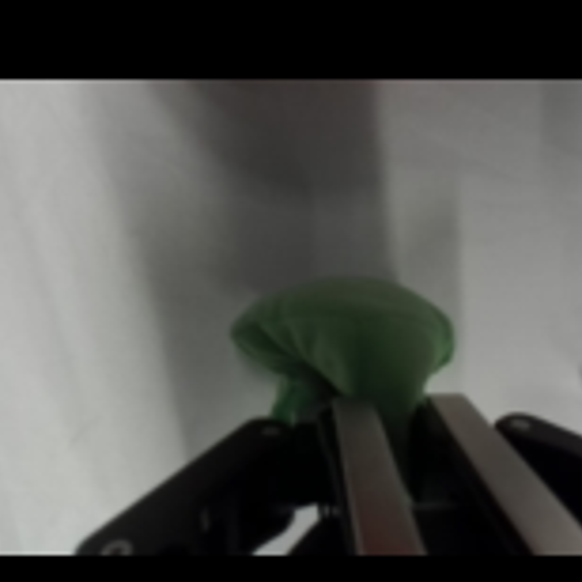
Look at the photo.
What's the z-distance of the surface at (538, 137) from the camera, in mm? The camera is 199 mm from the surface at (538, 137).
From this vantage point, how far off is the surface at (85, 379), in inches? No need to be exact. Around 8 in.
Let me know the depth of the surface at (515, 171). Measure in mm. Looks like 201 mm.
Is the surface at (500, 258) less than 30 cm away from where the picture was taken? yes
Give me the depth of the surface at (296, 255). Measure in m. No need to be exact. 0.20 m, roughly.
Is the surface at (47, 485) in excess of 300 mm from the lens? no
